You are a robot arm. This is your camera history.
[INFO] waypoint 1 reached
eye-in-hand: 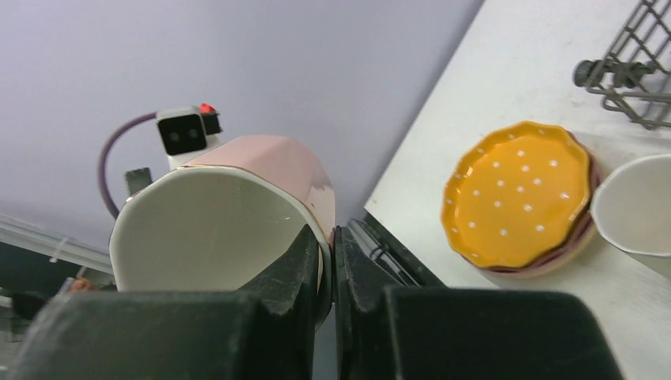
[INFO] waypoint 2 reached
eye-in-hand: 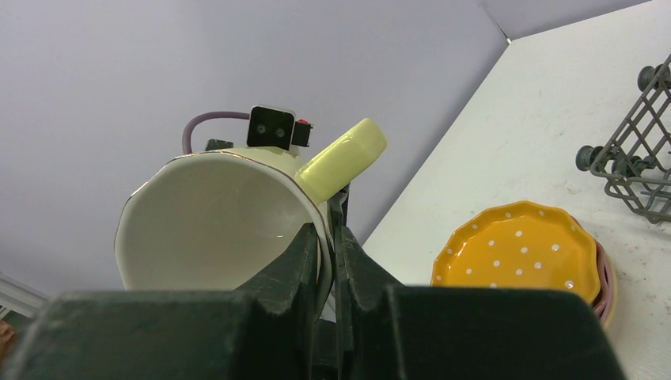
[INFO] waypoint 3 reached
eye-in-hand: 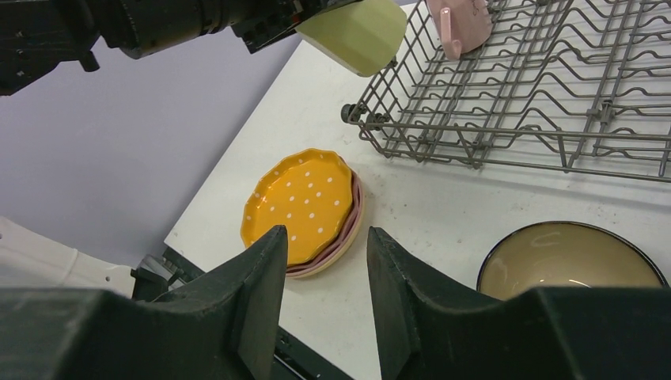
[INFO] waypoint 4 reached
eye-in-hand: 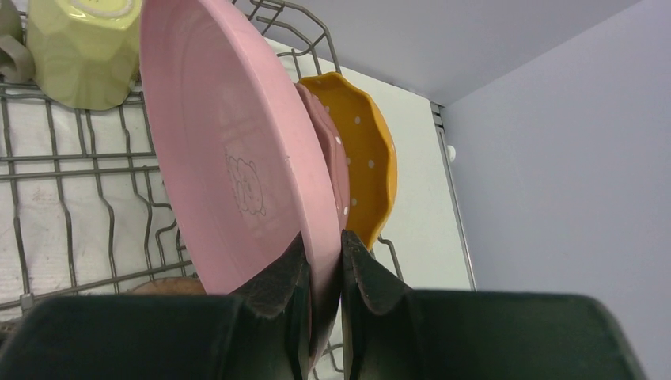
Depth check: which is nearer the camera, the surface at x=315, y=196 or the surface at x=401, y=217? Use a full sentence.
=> Between the surface at x=315, y=196 and the surface at x=401, y=217, the one that comes first in depth is the surface at x=315, y=196.
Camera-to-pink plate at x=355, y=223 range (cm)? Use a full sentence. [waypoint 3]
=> From the lens, the pink plate at x=355, y=223 is about 46.2 cm away.
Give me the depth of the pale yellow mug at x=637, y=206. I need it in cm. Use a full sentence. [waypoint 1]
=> Along the camera's viewing axis, the pale yellow mug at x=637, y=206 is 27.8 cm out.
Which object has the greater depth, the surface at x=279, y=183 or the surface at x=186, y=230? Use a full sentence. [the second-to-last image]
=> Between the surface at x=279, y=183 and the surface at x=186, y=230, the one lying at greater depth is the surface at x=186, y=230.
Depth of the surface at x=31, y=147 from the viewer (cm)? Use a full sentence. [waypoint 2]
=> The range from the camera to the surface at x=31, y=147 is 57.8 cm.
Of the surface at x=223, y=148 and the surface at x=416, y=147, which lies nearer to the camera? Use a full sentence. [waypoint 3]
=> When the surface at x=223, y=148 and the surface at x=416, y=147 are compared by distance to the camera, the closer is the surface at x=416, y=147.
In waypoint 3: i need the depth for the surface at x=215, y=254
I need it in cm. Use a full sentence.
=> The surface at x=215, y=254 has a depth from the camera of 64.6 cm.
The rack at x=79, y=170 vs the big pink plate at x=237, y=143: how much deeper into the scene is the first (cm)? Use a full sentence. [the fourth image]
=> Along the optical axis, the rack at x=79, y=170 is offset behind the big pink plate at x=237, y=143 by 12.0 cm.
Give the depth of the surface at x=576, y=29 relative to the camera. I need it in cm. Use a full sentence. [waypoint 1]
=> In camera coordinates, the surface at x=576, y=29 has a depth of 52.2 cm.
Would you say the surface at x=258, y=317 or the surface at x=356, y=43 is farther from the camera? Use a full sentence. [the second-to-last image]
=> Of the surface at x=258, y=317 and the surface at x=356, y=43, the one farther from the camera is the surface at x=356, y=43.
